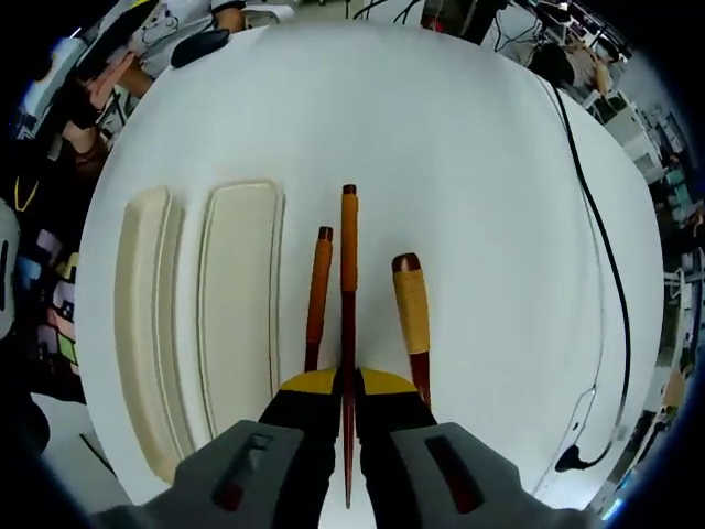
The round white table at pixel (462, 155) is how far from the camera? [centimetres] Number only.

14.0

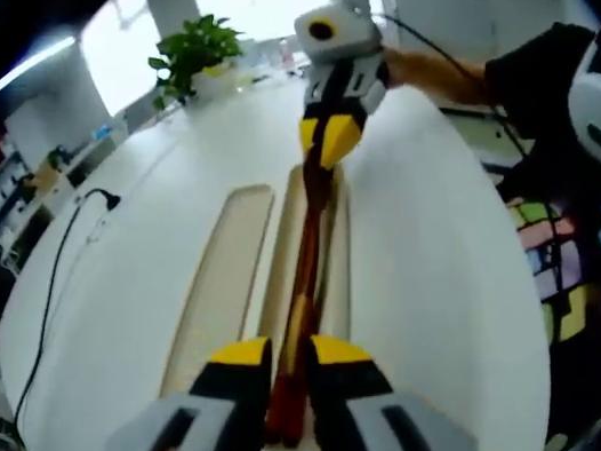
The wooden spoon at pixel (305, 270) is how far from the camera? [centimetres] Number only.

15.3

